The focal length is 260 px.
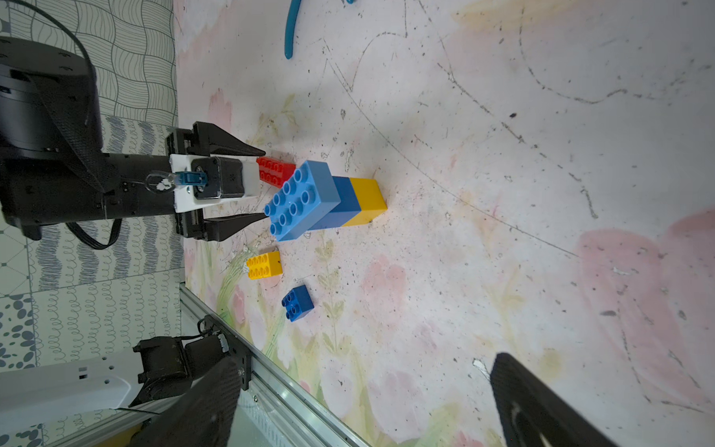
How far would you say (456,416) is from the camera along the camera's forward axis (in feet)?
0.73

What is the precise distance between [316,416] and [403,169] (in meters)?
0.32

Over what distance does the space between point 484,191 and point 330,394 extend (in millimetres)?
292

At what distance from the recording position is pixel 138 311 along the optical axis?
68.3 centimetres

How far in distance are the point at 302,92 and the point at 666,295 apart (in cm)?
35.7

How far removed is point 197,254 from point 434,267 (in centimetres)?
59.5

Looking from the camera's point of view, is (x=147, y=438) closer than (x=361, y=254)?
Yes

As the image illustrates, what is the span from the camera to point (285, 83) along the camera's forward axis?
1.166 ft

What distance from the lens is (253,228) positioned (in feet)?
1.45

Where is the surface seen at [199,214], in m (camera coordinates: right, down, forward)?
(-0.171, -0.009, 0.290)

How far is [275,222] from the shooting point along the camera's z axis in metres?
0.21

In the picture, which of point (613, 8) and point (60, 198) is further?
point (60, 198)

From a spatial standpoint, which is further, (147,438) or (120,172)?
(120,172)

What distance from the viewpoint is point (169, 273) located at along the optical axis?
0.72m

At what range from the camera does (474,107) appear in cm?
19.7

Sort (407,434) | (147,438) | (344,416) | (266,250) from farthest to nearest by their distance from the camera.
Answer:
(266,250), (344,416), (407,434), (147,438)

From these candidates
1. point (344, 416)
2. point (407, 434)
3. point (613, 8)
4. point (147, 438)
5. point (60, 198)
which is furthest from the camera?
point (344, 416)

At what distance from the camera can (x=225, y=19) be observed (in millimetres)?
459

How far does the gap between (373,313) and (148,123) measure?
2.357ft

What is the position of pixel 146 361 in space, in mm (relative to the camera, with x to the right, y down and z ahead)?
(-338, 206, 432)

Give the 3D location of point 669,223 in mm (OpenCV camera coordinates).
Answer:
(164, 0, 136)

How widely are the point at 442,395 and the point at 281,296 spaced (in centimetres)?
25.3

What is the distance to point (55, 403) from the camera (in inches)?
13.33
